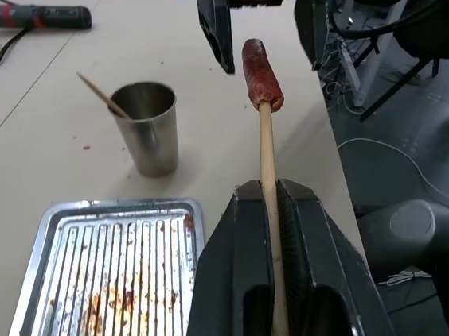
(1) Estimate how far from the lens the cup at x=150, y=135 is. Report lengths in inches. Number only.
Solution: 11.1
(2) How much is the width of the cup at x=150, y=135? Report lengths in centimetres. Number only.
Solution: 5.0
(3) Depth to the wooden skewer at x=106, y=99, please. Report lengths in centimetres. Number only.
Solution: 26.9
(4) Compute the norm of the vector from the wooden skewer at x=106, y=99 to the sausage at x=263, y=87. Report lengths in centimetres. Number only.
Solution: 19.2
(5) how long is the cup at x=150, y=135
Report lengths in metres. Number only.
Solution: 0.090
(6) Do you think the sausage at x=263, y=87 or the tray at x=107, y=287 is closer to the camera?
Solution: sausage
